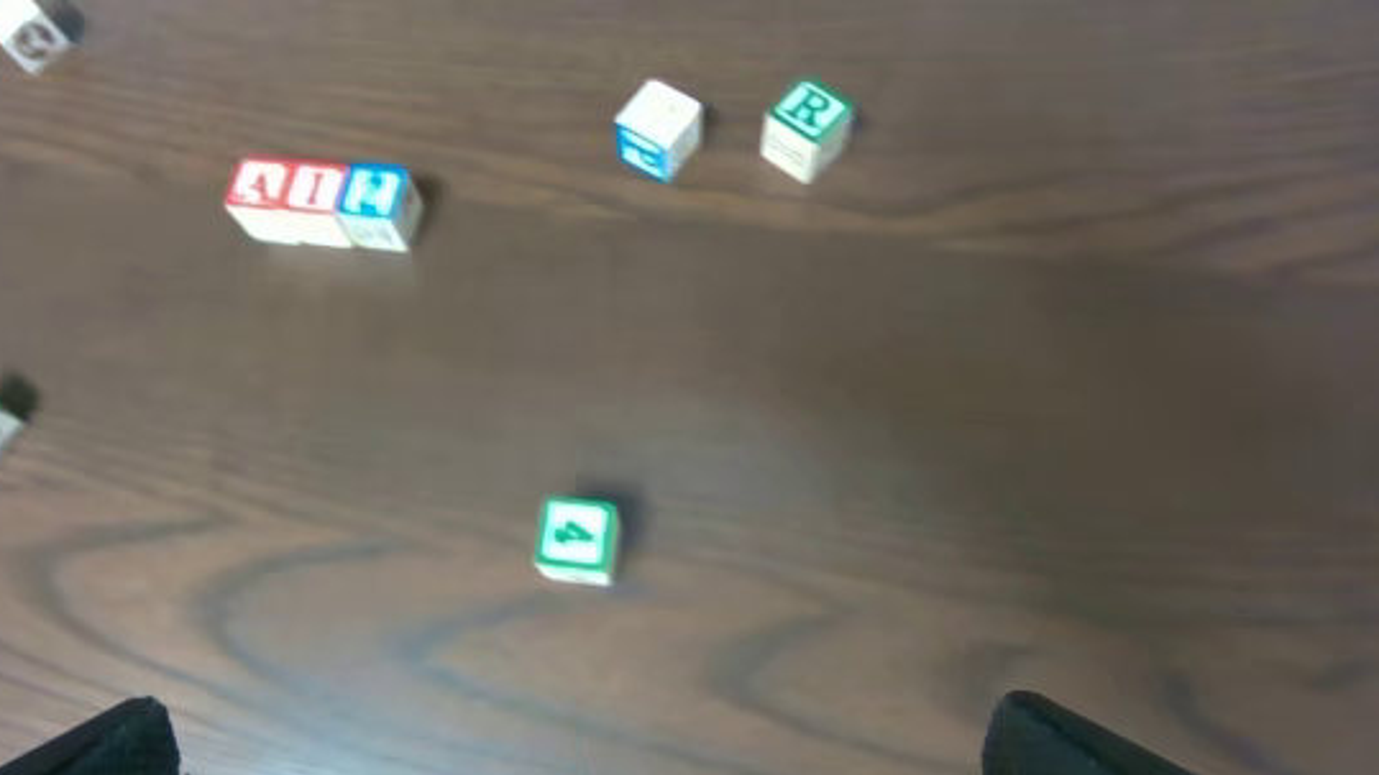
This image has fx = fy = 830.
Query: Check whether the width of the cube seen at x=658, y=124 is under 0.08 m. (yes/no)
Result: Yes
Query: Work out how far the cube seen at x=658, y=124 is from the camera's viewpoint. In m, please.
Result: Approx. 0.396 m
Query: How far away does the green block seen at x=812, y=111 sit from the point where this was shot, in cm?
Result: Approx. 38.7 cm
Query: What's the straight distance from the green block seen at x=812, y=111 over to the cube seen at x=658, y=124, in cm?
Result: Approx. 7.2 cm
